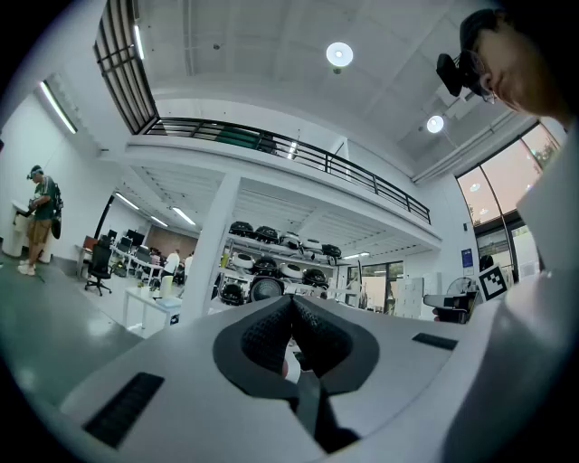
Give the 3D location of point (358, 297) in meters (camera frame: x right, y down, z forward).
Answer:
(1.044, 0.983, 1.792)

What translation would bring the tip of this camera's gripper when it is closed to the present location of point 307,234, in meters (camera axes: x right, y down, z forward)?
(0.571, 0.059, 4.087)

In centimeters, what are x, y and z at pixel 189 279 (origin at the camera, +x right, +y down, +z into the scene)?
(-106.2, 52.7, 124.3)

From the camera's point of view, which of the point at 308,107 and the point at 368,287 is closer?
the point at 308,107

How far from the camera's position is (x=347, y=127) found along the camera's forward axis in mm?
2960

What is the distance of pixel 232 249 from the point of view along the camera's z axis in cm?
213.8

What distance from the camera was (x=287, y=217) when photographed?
3.37m

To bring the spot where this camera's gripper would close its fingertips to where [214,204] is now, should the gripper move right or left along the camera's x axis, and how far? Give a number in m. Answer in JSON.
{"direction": "left", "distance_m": 0.903}

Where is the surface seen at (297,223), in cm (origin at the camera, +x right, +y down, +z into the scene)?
(23.4, -19.3, 361.6)

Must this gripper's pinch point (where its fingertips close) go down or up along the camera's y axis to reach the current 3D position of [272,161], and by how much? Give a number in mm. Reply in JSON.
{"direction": "up", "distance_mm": 1046}

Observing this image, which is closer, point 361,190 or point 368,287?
point 361,190

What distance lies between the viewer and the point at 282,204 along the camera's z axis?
9.268ft

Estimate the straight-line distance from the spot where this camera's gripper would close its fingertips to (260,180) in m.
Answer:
1.89

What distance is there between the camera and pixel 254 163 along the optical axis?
6.012ft

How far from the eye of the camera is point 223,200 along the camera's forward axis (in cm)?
158.2

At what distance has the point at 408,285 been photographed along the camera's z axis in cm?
330.3

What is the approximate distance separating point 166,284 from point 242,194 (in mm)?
2081

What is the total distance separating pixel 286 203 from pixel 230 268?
1.69 metres

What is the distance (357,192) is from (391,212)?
96.9 cm

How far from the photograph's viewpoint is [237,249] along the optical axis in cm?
220.0

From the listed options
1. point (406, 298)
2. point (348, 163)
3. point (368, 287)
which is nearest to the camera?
point (348, 163)

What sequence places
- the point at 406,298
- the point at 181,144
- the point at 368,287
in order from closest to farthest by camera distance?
the point at 181,144
the point at 406,298
the point at 368,287

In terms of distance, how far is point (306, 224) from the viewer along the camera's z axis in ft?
10.43

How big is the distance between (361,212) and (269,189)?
154.0cm

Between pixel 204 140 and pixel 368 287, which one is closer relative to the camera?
pixel 204 140

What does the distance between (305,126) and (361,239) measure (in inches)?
160.45

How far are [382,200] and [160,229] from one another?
9.00 meters
